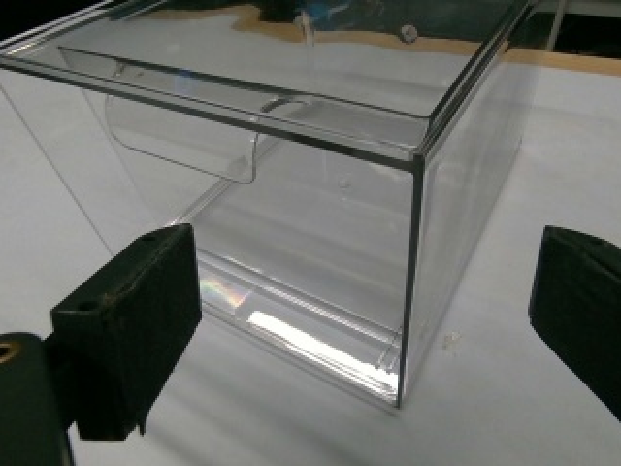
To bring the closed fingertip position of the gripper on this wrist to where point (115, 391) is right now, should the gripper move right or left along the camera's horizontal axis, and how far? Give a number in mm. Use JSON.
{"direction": "left", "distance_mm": 44}

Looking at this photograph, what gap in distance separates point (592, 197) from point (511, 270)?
0.244 ft

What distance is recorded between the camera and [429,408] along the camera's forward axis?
0.154 metres

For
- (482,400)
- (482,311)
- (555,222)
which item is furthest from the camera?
(555,222)

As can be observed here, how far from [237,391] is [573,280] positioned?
0.431 ft

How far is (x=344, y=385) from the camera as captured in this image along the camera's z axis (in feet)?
0.540

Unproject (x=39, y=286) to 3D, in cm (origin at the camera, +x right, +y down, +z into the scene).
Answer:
(-14.0, 2.8, 22.3)

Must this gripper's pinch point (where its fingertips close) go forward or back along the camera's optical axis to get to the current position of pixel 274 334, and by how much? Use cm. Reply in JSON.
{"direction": "forward", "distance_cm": 7.3}

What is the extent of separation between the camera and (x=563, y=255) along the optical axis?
8.3 centimetres

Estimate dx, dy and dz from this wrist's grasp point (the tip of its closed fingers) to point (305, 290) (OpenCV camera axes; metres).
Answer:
(-0.016, 0.020, 0.086)

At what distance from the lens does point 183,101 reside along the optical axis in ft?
0.338

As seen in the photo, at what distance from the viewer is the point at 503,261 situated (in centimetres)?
19.6

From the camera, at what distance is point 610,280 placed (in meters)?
0.072

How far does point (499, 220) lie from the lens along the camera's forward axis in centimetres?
21.5

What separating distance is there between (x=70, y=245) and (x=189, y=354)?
0.365ft

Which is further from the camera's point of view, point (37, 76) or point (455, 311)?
point (455, 311)

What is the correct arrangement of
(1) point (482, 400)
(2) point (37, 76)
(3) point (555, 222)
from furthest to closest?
(3) point (555, 222), (1) point (482, 400), (2) point (37, 76)

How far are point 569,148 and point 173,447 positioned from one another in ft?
0.862

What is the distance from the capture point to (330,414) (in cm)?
15.8

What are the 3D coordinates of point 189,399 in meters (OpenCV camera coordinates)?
(-0.048, 0.066, 0.170)

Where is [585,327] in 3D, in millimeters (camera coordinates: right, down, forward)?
(53, 18, 78)

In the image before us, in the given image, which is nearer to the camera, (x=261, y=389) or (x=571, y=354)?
(x=571, y=354)

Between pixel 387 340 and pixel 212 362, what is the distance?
7.4cm

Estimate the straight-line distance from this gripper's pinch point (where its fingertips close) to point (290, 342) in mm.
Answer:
84

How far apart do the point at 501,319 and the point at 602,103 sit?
0.202 metres

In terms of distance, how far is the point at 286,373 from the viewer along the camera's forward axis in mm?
172

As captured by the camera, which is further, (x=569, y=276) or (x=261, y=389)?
(x=261, y=389)
